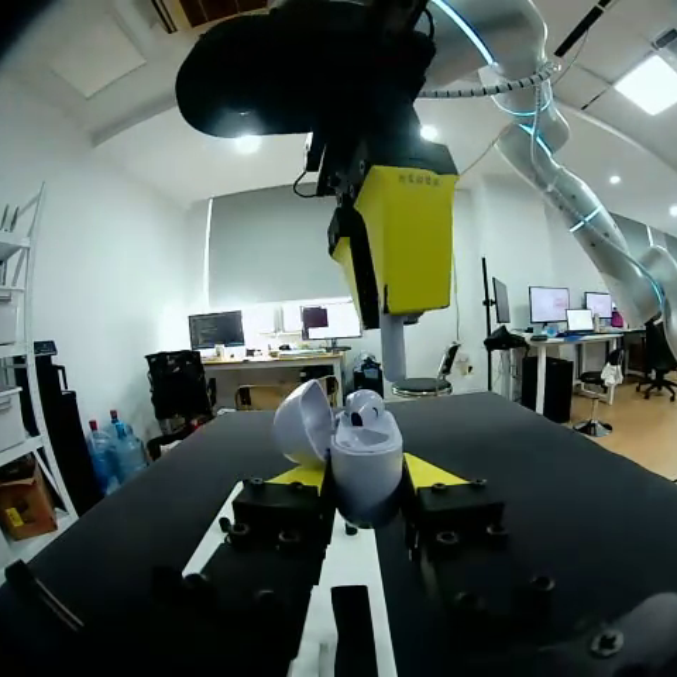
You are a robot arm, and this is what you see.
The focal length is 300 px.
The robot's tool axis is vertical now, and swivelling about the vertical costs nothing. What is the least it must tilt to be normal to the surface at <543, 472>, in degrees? 0
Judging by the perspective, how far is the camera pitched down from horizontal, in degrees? 2
